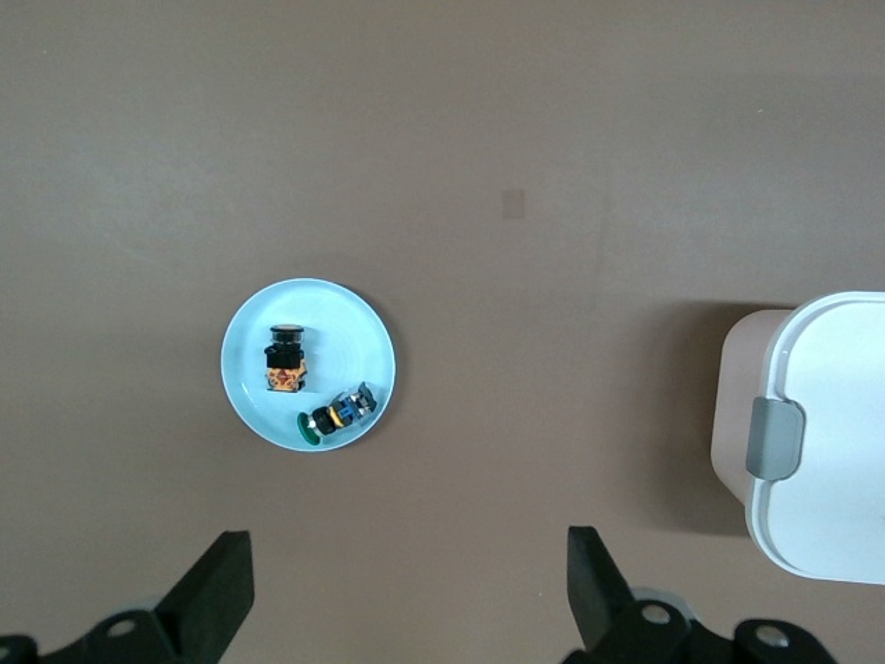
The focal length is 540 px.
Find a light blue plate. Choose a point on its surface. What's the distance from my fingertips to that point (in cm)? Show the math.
Where the fingertips would meet: pixel (413, 540), depth ≈ 16.4 cm
Light blue plate: pixel (349, 349), depth ≈ 57.2 cm
Ahead = object depth - fingertip depth = 57.2 - 16.4 = 40.8 cm
Right of the fingertips ≈ -9.4 cm
Down from the fingertips ≈ -5.0 cm
Total distance = √(ahead² + right² + down²) = √(40.8² + (-9.4)² + (-5.0)²) = 42.2 cm
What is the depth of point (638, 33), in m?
0.526
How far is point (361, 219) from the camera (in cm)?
55.7
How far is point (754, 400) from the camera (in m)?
0.431
